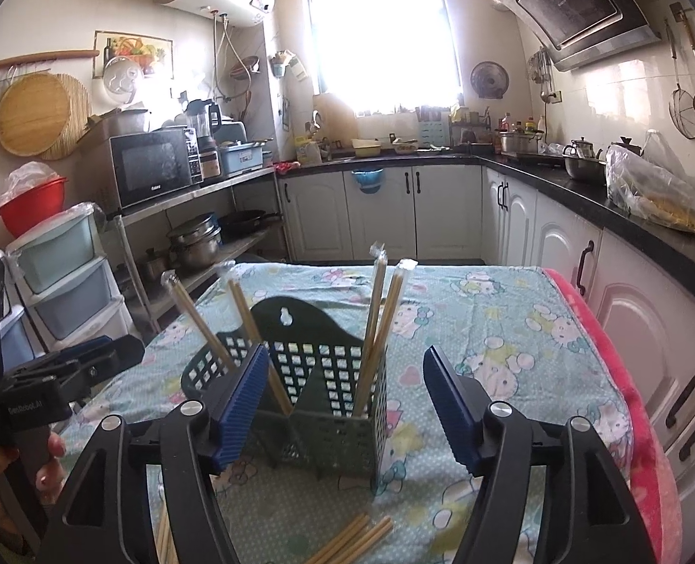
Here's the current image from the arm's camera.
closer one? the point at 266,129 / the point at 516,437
The point at 516,437.
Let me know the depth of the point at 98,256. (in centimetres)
70.7 centimeters.
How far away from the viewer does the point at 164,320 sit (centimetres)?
97.8 centimeters.
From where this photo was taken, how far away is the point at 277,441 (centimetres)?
23.7 centimeters.
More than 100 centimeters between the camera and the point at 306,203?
Yep.
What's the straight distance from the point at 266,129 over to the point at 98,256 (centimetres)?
157.3 centimeters.
